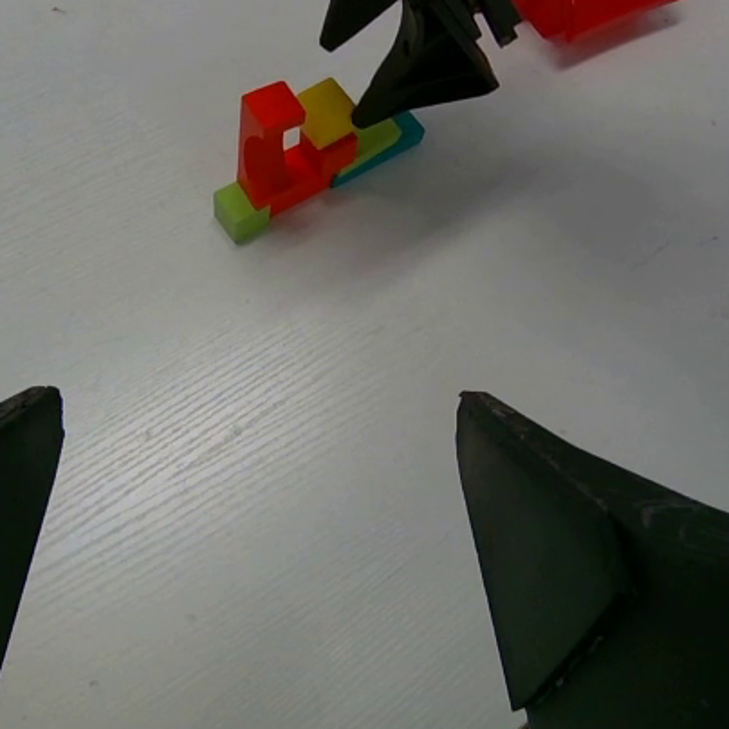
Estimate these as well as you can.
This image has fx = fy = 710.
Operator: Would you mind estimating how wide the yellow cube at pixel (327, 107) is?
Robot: Approximately 3.1 cm.
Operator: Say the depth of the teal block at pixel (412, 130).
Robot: About 46.4 cm from the camera.
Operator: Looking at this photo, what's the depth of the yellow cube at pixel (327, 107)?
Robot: The yellow cube at pixel (327, 107) sits about 39.3 cm away.
